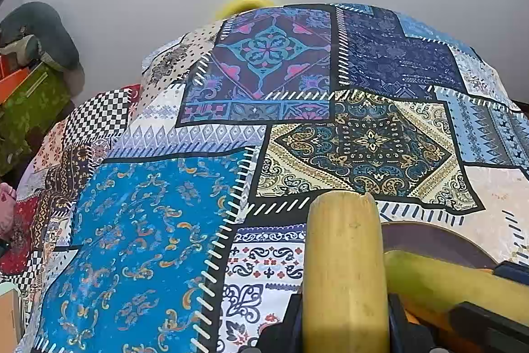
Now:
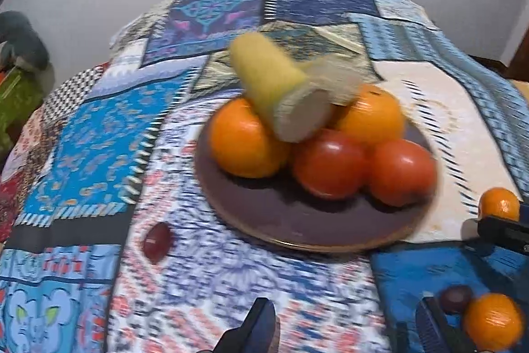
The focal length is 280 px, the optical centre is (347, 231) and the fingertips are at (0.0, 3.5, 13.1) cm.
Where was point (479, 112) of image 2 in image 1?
out of view
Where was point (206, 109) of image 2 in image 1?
[281, 260]
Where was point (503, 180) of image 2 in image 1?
out of view
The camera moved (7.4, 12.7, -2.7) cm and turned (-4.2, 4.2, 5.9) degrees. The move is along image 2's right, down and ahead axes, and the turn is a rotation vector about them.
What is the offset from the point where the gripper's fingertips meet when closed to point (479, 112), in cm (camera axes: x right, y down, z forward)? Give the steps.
In image 1: out of view, so can't triangulate
Depth ~ 27.1 cm
Right of the camera ~ 15.0 cm
Down from the camera ~ -13.5 cm
From the fingertips = (right, down, depth) - fingertips = (15.0, -13.5, 27.1) - (0.0, 3.5, 13.1) = (15.0, -17.0, 14.0) cm
Would closing now pinch that exact spot? no
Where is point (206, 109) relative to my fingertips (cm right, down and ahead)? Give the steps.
In image 1: (281, 260)
Lens distortion: too large to triangulate
Depth ~ 22.0 cm
Right of the camera ~ -13.2 cm
Down from the camera ~ -11.5 cm
From the fingertips = (right, down, depth) - fingertips = (-13.2, -11.5, 22.0) - (0.0, 3.5, 13.1) = (-13.2, -15.0, 8.9) cm
Would closing now pinch that exact spot? no
